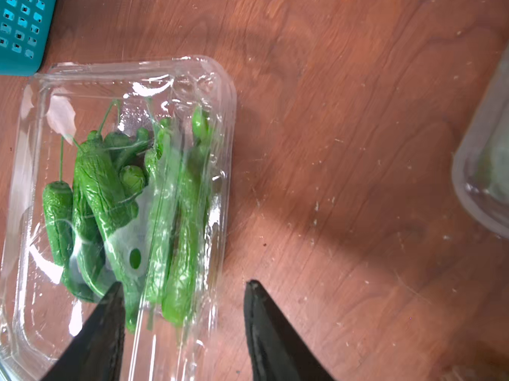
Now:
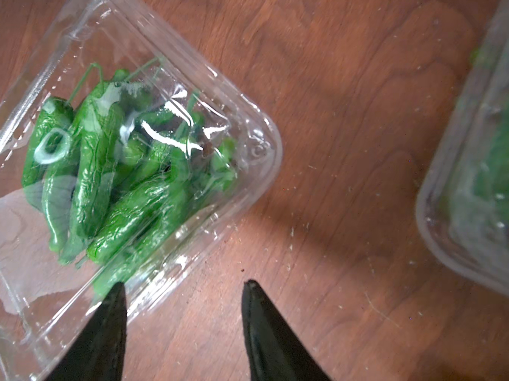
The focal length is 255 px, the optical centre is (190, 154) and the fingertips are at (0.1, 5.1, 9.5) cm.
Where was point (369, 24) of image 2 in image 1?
out of view
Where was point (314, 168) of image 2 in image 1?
[341, 141]
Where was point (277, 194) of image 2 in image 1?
[301, 168]
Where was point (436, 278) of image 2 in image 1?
[472, 254]
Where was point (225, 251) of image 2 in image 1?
[247, 226]
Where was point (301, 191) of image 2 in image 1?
[326, 165]
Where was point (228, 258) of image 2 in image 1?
[250, 233]
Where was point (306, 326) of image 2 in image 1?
[330, 301]
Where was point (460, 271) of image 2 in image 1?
[505, 234]
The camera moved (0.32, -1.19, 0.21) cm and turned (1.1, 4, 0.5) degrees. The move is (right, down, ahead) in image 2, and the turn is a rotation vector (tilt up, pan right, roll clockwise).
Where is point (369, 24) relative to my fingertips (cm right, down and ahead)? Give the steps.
Same point in image 1: out of view, so can't triangulate
Depth ~ 13.8 cm
Right of the camera ~ 9.7 cm
Down from the camera ~ -6.6 cm
From the fingertips = (right, down, depth) - fingertips = (9.7, -6.6, 13.8) - (0.1, 5.1, 9.5) = (9.6, -11.7, 4.3) cm
If I closed now, would that point be between the fingertips? no
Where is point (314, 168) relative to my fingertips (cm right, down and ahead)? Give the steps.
Same point in image 1: (341, 141)
Lens distortion: small, but non-square pixels can throw off triangulation
Depth ~ 14.3 cm
Right of the camera = (x - centre x) * depth / focal length = (314 - 190) * 14.3 / 255 = 7.0 cm
Down from the camera = (y - centre y) * depth / focal length = (168 - 154) * 14.3 / 255 = 0.8 cm
From the fingertips = (right, down, depth) - fingertips = (7.0, 0.8, 14.3) - (0.1, 5.1, 9.5) = (6.9, -4.3, 4.8) cm
If I closed now, would that point be between the fingertips? no
